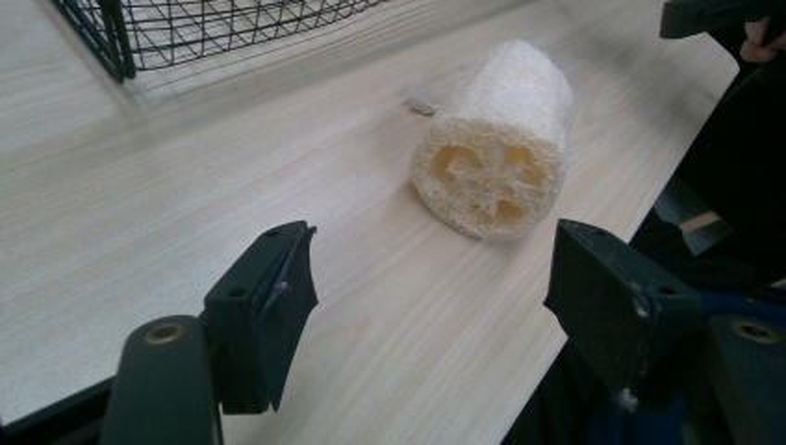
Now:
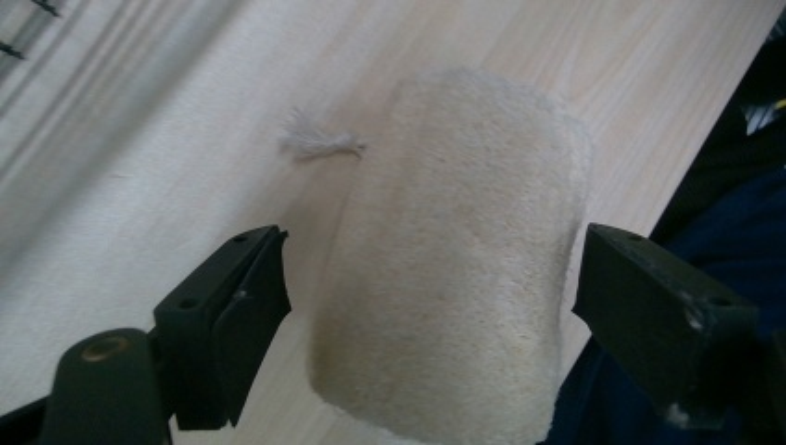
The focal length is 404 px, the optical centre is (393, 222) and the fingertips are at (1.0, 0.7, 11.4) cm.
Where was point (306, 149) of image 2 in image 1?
[418, 102]
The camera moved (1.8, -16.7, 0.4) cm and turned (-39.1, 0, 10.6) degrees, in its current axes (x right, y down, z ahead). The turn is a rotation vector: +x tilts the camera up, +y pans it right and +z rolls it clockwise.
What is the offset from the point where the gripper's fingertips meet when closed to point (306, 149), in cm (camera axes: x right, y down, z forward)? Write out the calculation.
In image 1: (418, 102)
Lens distortion: small
Corrected for the turn = (418, 102) rotated by (39.1, 0, -10.6) degrees = (358, -372)
Parallax in y = -372 − 149 = -521 px
Pixels from centre = -372 − 222 = -594 px
Depth = (focal length × move down − pixels from centre × move ahead) / parallax = (404 × (-16.7) − (-594) × 0.4) / (-521) = (-6746.8 − (-237.6)) / (-521) = -6509.2 / (-521) = 12.5 cm
Right of the camera = (x − centre x) × depth / focal length = (306 − 393) × 12.5 / 404 = -2.7 cm
Down from the camera = (y − centre y) × depth / focal length = (149 − 222) × 12.5 / 404 = -2.3 cm
Offset = (right, down, depth) − fingertips = (-2.7, -2.3, 12.5) − (1.0, 0.7, 11.4) = (-3.7, -3.0, 1.1) cm
Between the fingers? no
